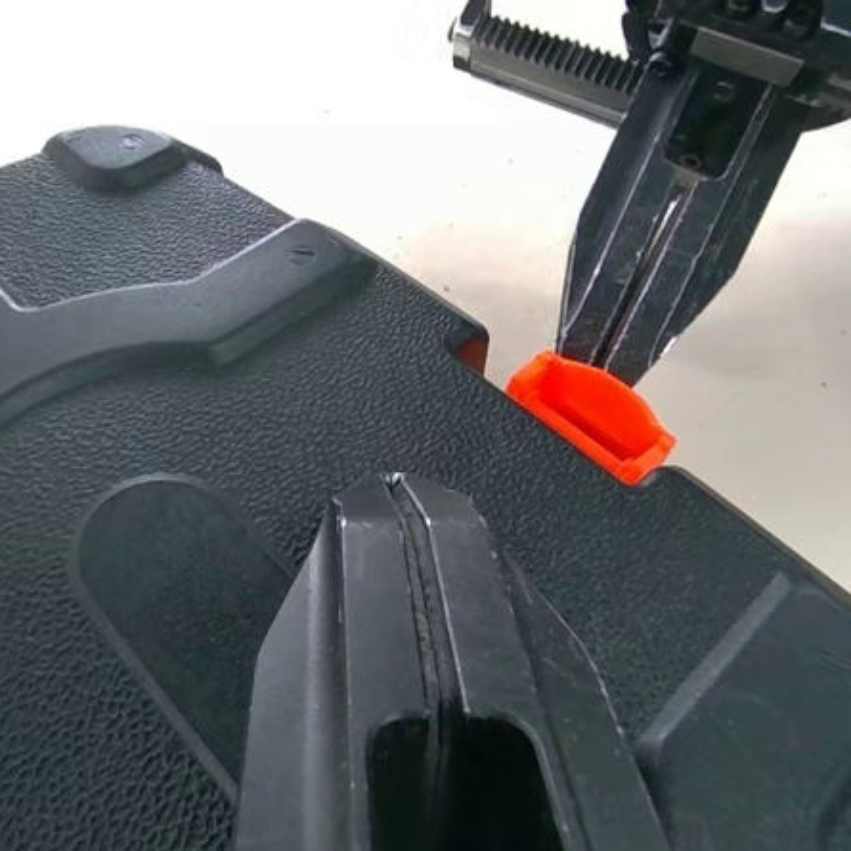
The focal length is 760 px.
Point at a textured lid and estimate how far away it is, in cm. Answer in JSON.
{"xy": [102, 632], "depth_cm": 9.5}
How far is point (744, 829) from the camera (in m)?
0.086
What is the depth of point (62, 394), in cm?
11.6
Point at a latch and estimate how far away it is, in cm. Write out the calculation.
Location: (595, 412)
Edge pixels: (529, 362), (663, 463)
Size in pixels = sqrt((663 - 529)^2 + (463 - 362)^2) = 168 px
True size: about 2.8 cm
Distance from the camera = focal length * true size / size in pixels = 760 * 2.8 / 168 = 12.7 cm
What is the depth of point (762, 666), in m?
0.099
